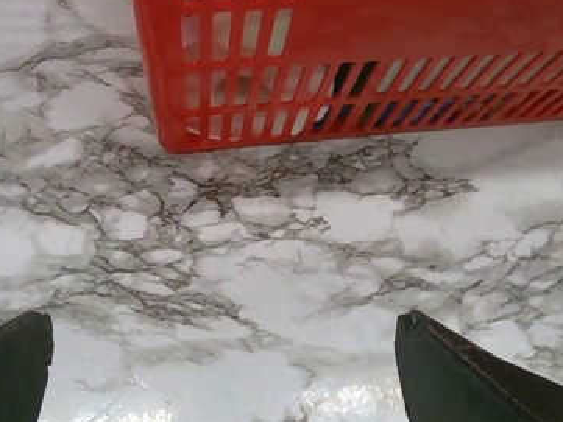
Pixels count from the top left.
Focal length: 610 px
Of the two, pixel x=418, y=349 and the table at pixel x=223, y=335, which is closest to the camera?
pixel x=418, y=349
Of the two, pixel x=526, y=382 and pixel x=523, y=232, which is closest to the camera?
pixel x=526, y=382
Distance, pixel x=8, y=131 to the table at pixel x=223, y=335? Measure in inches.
8.1 in
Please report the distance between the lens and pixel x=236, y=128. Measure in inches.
16.1 in
